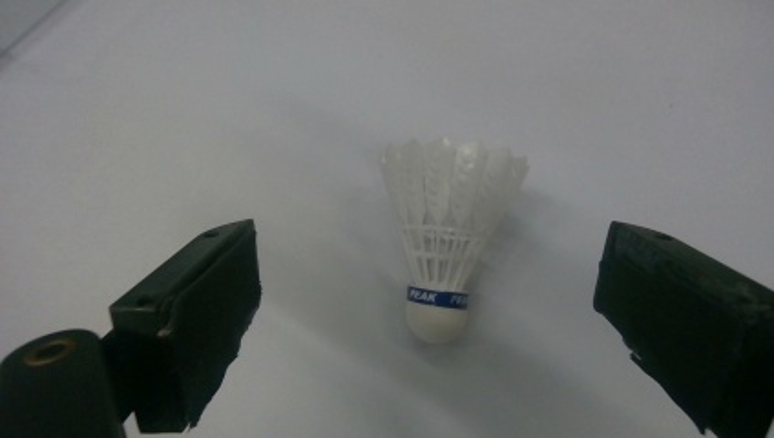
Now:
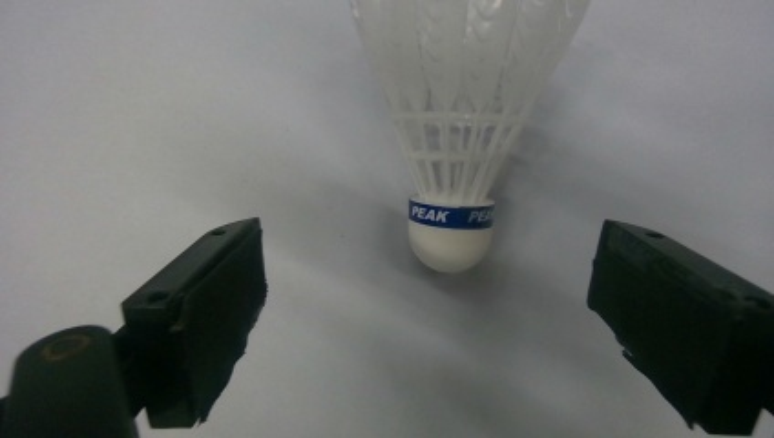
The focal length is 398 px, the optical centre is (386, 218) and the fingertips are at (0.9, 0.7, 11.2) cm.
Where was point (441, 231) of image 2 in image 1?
[431, 308]
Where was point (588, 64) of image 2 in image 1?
[535, 205]
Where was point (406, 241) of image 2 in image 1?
[403, 319]
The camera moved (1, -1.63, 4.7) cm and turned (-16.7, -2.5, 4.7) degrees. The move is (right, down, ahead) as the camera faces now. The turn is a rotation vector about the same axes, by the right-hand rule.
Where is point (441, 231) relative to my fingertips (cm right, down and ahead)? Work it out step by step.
Same point in image 1: (431, 308)
Lens distortion: small
Without the rotation = (431, 308) rotated by (16.7, 2.5, -4.7) degrees = (450, 186)
Shift in y = 186 − 231 = -45 px
Pixels from centre = 186 − 218 = -32 px
Depth = (focal length × move down − pixels from centre × move ahead) ÷ shift = (398 × (-1.63) − (-32) × 4.7) ÷ (-45) = (-648.74 − (-150.4)) ÷ (-45) = -498.34 ÷ (-45) = 11.1 cm
Right of the camera = (x − centre x) × depth ÷ focal length = (441 − 386) × 11.1 ÷ 398 = 1.5 cm
Down from the camera = (y − centre y) × depth ÷ focal length = (231 − 218) × 11.1 ÷ 398 = 0.4 cm
Offset = (right, down, depth) − fingertips = (1.5, 0.4, 11.1) − (0.9, 0.7, 11.2) = (0.6, -0.3, -0.1) cm
Between the fingers? yes
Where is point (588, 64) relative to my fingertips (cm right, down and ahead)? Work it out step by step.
Same point in image 1: (535, 205)
Lens distortion: small
Without the rotation = (535, 205) rotated by (16.7, 2.5, -4.7) degrees = (558, 69)
Shift in x = 558 − 588 = -30 px
Pixels from centre = 558 − 386 = 172 px
Depth = (focal length × move right − pixels from centre × move ahead) ÷ shift = (398 × 1 − 172 × 4.7) ÷ (-30) = (398 − 808.4) ÷ (-30) = -410.4 ÷ (-30) = 13.7 cm
Right of the camera = (x − centre x) × depth ÷ focal length = (588 − 386) × 13.7 ÷ 398 = 7.0 cm
Down from the camera = (y − centre y) × depth ÷ focal length = (64 − 218) × 13.7 ÷ 398 = -5.3 cm
Offset = (right, down, depth) − fingertips = (7.0, -5.3, 13.7) − (0.9, 0.7, 11.2) = (6.1, -6.0, 2.5) cm
Between the fingers? no
